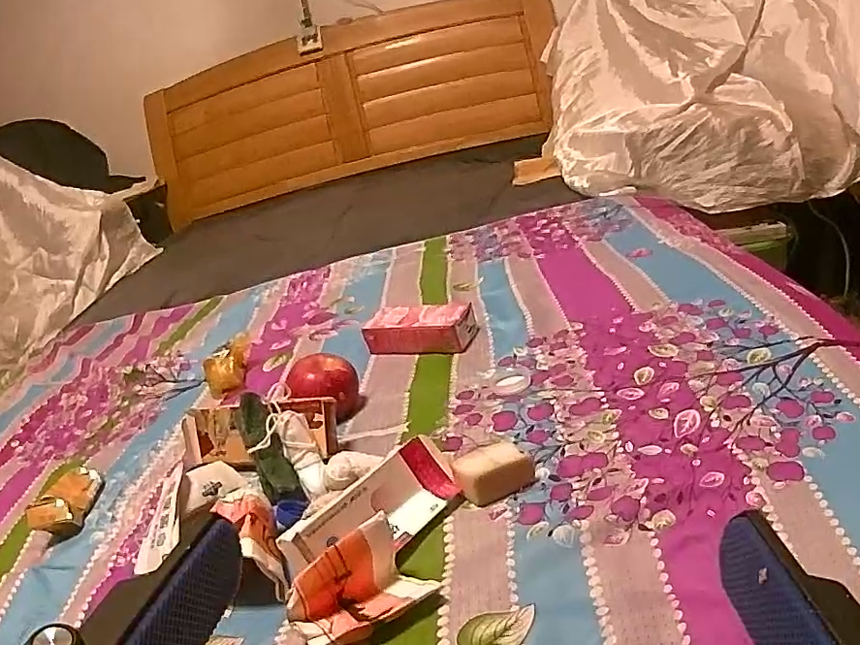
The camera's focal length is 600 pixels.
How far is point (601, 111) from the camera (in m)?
1.424
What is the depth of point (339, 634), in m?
0.320
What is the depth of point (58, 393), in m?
0.852
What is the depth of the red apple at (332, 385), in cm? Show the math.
True span ≈ 8.2 cm
Edges: (290, 365), (361, 400)
Span in the image = √((361 − 290)² + (400 − 365)²) = 79 px
Distance from the camera = focal length × true span / span in the image = 600 × 8.2 / 79 = 62.3 cm
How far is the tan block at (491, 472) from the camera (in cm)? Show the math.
True span ≈ 5.9 cm
Edges: (458, 486), (531, 457)
Span in the image = √((531 − 458)² + (486 − 457)²) = 79 px
Distance from the camera = focal length × true span / span in the image = 600 × 5.9 / 79 = 44.8 cm
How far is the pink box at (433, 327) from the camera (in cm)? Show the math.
True span ≈ 14.3 cm
Edges: (363, 329), (477, 327)
Span in the image = √((477 − 363)² + (329 − 327)²) = 114 px
Distance from the camera = focal length × true span / span in the image = 600 × 14.3 / 114 = 75.3 cm
